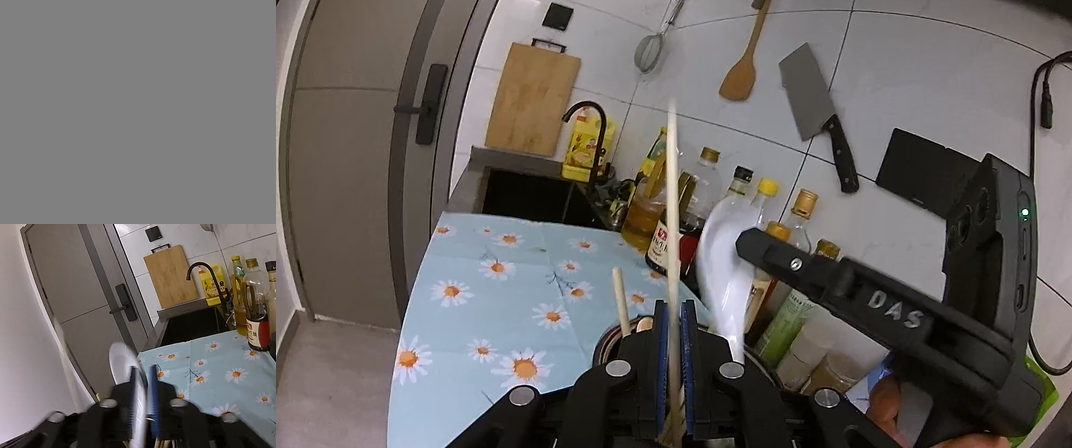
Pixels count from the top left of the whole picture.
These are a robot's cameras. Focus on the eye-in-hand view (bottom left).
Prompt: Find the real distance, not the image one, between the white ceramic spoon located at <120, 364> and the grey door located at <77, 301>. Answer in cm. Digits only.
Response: 130.9

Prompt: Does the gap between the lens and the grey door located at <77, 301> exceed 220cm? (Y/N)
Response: N

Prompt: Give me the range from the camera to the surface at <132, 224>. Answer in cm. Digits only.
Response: 93.4

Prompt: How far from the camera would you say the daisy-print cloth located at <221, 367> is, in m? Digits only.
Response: 0.425

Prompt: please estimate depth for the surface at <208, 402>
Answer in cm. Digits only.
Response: 33.3

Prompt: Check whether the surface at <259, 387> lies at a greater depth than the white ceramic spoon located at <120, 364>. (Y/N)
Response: Y

